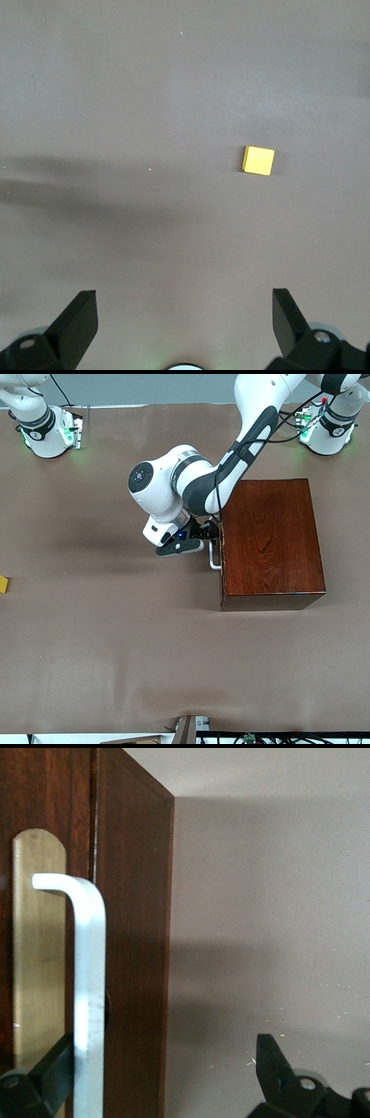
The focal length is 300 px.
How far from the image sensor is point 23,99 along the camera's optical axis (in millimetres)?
630

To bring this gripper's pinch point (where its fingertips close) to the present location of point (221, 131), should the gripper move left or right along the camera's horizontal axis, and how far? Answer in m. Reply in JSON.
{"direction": "right", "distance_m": 0.073}

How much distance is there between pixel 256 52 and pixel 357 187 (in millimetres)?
347

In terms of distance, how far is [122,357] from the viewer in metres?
0.73

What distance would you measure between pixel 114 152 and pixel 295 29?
1.419 feet

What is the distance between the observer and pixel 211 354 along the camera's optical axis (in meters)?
0.71

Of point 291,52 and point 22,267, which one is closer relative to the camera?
point 291,52

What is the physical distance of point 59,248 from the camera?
2.260 feet

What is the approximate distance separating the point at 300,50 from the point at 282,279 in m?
0.48

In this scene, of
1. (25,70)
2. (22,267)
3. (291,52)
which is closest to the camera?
(291,52)

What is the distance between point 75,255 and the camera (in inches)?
27.10

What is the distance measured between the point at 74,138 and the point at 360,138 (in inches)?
23.17

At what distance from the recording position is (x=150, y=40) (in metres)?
0.58

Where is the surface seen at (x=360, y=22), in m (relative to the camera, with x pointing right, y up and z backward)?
(0.333, 0.310, -0.542)

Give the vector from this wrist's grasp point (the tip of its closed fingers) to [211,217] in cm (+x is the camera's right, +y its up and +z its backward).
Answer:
(5.8, -0.9, -47.8)

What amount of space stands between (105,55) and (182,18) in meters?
0.17

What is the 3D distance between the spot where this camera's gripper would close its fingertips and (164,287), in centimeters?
55.0

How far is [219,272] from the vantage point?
2.181ft

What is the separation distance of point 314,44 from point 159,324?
2.268 feet

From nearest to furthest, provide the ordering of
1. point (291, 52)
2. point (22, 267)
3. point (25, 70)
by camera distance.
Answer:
point (291, 52) → point (25, 70) → point (22, 267)

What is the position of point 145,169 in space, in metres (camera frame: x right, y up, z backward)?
(-0.081, 0.033, -0.635)

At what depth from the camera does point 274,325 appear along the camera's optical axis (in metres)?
0.16

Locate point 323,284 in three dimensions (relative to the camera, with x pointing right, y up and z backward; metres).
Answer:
(0.311, -0.223, -0.647)

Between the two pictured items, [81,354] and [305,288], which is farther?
[305,288]

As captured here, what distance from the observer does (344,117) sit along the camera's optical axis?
576 mm

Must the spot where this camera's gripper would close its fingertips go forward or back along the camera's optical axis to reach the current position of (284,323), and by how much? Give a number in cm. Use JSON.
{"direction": "back", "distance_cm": 3.7}
